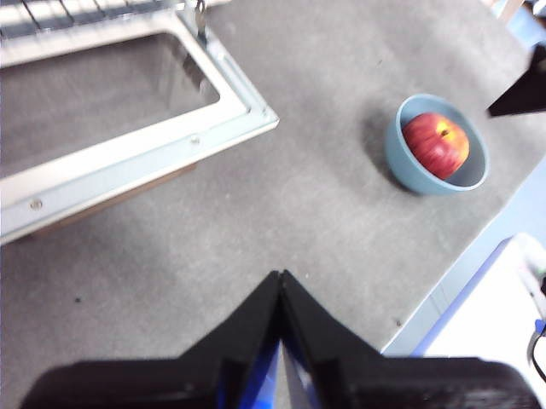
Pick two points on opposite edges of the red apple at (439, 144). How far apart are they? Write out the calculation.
Actual span ≈ 7.3 cm
Edge pixels: (413, 118), (460, 165)
Span in the image = √((460 - 413)² + (165 - 118)²) = 66 px
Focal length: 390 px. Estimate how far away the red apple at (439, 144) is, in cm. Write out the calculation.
Depth = focal length · actual span / span in the image = 390 · 7.3 / 66 = 43.1 cm
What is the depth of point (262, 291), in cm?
11.2
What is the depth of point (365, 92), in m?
0.50
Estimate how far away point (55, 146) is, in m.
0.32
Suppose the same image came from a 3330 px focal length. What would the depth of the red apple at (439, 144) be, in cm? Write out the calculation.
Depth = focal length · actual span / span in the image = 3330 · 7.3 / 66 = 368.3 cm
